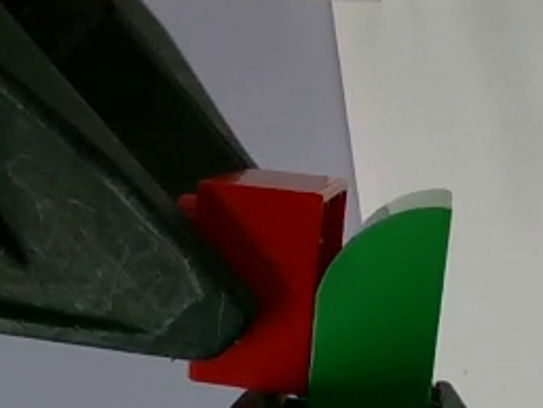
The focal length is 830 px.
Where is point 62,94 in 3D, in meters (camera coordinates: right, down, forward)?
(-0.029, -0.015, 0.125)

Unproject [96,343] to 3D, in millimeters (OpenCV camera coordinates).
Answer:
(-26, 21, 128)

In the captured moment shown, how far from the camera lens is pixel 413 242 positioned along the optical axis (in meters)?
0.120

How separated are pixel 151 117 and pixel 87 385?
482 mm

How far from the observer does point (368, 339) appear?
0.122m

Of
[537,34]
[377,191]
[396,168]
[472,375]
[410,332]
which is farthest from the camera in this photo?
[377,191]

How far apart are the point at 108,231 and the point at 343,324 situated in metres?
0.037

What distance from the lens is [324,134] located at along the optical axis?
0.701m

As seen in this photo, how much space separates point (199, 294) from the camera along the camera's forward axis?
121 millimetres

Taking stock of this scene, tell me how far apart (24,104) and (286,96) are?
58.8cm

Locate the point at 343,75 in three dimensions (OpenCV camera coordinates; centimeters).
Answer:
(6.2, -10.7, 71.1)

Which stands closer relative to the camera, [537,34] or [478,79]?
[537,34]

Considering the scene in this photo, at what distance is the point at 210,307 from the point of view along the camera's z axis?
0.121 metres

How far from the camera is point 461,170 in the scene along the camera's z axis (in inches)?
20.14

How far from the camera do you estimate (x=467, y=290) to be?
0.511 metres

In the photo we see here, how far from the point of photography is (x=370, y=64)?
0.648m

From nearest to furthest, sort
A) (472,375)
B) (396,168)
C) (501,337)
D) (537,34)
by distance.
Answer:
(537,34), (501,337), (472,375), (396,168)

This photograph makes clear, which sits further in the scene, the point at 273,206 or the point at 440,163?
the point at 440,163

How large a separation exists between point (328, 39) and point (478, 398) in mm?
352

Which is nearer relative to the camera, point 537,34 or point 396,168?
point 537,34

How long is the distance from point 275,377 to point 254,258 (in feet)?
0.061

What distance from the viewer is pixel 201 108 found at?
16.3 cm
